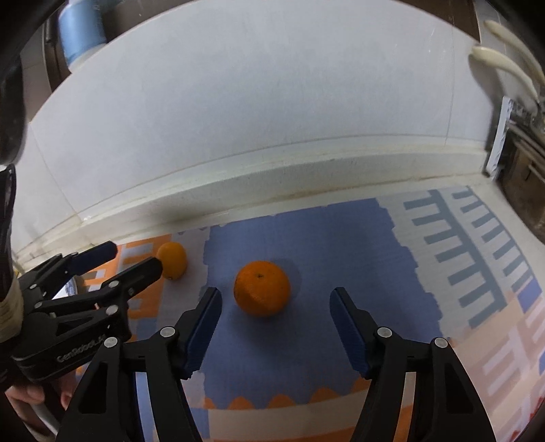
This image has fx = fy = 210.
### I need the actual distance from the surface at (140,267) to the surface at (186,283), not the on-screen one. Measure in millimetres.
64 mm

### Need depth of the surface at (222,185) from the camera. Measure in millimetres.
226 mm

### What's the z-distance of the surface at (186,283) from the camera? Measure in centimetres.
18.5 cm

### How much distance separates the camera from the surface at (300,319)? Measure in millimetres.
147 mm

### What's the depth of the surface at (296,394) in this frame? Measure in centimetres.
10.9 cm

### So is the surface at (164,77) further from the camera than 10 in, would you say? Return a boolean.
false

